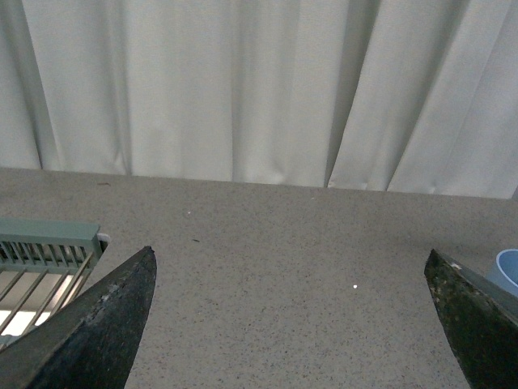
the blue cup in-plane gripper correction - Right: 10.0 in, down: 7.0 in
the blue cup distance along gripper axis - 7.1 in
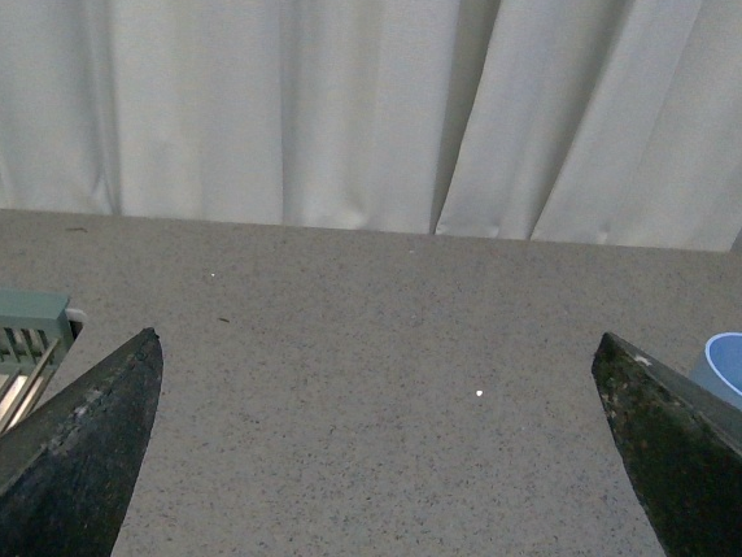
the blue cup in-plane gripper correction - Right: 11.0 in, down: 7.5 in
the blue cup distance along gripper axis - 8.2 in
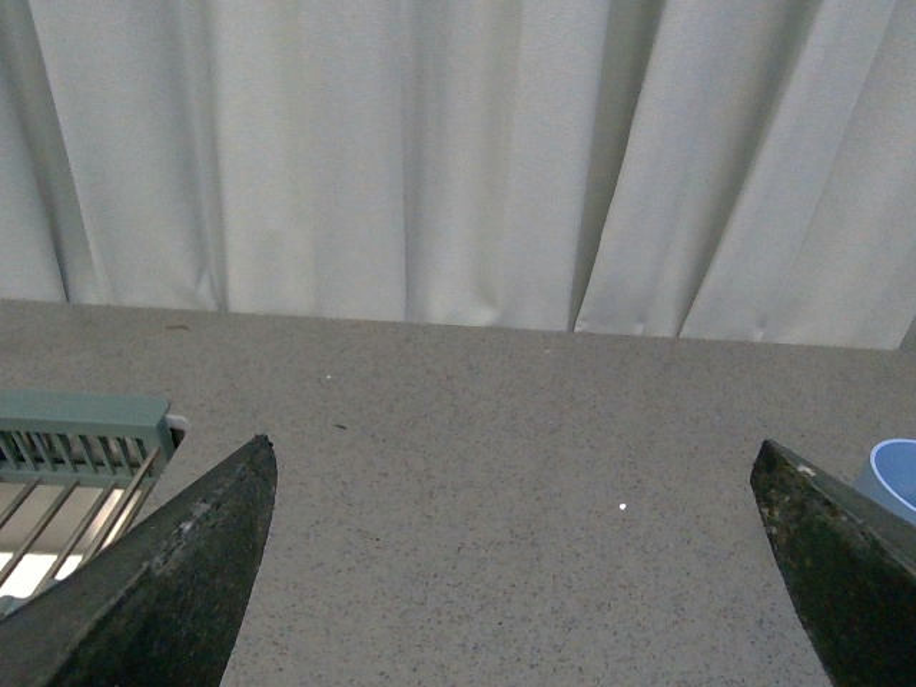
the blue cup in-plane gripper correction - Right: 11.1 in, down: 7.4 in
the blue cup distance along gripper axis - 8.3 in
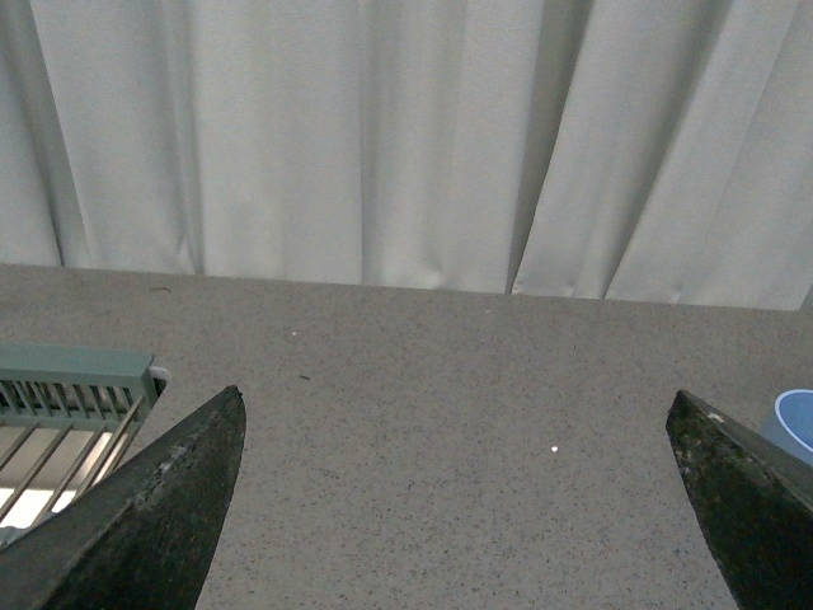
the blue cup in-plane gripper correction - Right: 9.9 in, down: 7.0 in
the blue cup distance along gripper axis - 7.1 in
